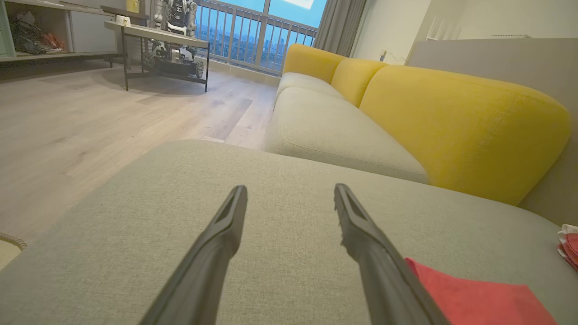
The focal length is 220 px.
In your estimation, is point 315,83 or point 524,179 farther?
point 315,83

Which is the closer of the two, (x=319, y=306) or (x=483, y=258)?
(x=319, y=306)

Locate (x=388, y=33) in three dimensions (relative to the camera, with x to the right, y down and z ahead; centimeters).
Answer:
(101.7, -143.5, 222.7)

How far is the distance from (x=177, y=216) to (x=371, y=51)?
299.1cm

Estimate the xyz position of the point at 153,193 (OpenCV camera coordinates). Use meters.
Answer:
(-0.187, 0.029, 0.300)

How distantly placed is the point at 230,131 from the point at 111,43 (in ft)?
5.885

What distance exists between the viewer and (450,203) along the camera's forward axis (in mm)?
466

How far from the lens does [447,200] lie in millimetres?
476

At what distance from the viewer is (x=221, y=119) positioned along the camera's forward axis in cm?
169.1

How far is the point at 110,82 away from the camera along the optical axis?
5.970 feet

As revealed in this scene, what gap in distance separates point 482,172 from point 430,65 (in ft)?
3.782

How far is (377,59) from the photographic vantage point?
7.802ft

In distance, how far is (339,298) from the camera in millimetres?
224

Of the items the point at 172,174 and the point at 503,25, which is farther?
the point at 503,25

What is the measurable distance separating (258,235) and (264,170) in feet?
0.547

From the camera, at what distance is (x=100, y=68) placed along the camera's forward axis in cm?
210.8

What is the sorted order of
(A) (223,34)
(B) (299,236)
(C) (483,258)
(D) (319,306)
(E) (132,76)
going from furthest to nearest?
(A) (223,34) → (E) (132,76) → (C) (483,258) → (B) (299,236) → (D) (319,306)

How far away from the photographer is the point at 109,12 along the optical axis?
2.164 metres

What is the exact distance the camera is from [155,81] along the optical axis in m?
2.166

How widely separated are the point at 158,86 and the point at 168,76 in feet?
1.118

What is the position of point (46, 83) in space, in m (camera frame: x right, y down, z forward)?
(-1.754, -0.644, 1.484)

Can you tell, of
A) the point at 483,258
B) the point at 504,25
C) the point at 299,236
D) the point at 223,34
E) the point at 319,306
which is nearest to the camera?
the point at 319,306

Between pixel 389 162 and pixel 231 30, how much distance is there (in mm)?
3914
